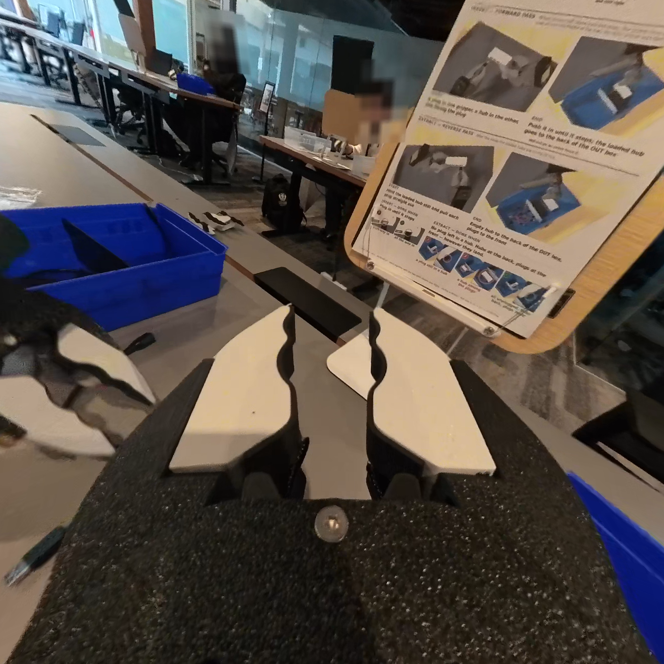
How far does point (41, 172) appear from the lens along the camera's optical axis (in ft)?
2.416

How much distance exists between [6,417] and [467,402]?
27.3cm

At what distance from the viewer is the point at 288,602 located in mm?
40

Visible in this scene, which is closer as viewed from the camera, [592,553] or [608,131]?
[592,553]

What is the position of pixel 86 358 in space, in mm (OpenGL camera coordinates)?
(-200, -21, -227)

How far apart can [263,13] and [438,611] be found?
617.9cm

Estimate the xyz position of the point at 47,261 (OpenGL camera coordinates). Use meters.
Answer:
(-0.477, 0.118, -0.466)

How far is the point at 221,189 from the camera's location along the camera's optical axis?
316.7 cm

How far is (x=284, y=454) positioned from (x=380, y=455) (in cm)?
2.5

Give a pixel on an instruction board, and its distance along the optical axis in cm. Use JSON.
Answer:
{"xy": [521, 180], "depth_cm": 34.0}

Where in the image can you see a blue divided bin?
(118, 258)

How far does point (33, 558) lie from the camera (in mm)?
216

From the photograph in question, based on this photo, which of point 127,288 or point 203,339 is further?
point 203,339

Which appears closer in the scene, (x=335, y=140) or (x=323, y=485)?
(x=323, y=485)

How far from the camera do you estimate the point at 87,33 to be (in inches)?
177.35

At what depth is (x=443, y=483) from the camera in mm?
60

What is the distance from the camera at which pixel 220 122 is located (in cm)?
301.9

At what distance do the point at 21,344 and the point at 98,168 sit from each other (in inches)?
38.26

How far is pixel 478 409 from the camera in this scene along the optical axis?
0.245ft
